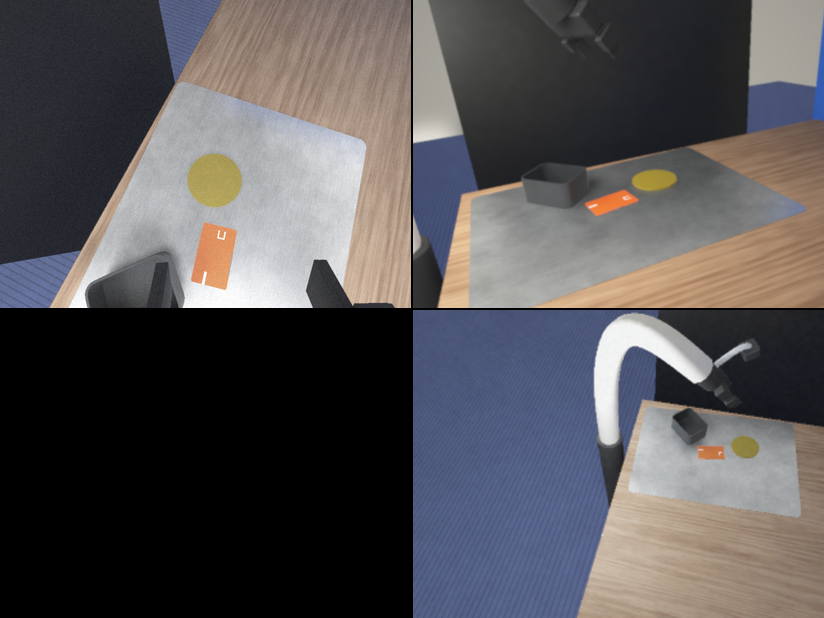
depth reading for the bin at (132, 285): 34 cm.
the coaster at (214, 180) camera depth: 38 cm.
estimated depth of the surface at (169, 145): 41 cm.
